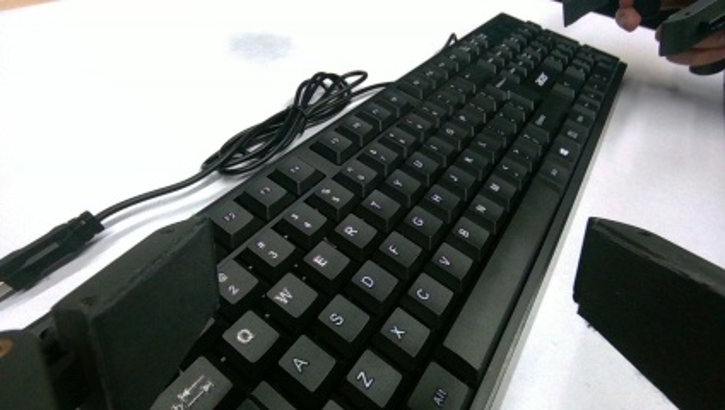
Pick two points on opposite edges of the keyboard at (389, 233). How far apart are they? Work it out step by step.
Real span ~ 13.0 cm
Edges: (249, 178), (535, 291)
Span in the image = sqrt((535 - 249)**2 + (291 - 178)**2) = 308 px
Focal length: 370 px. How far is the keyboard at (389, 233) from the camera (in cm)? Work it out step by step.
Depth = focal length * real span / span in the image = 370 * 13.0 / 308 = 15.6 cm
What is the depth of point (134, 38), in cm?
27.7
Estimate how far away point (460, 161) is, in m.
0.19
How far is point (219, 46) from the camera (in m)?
0.29
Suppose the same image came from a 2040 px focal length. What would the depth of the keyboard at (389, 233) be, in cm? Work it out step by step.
Depth = focal length * real span / span in the image = 2040 * 13.0 / 308 = 86.1 cm
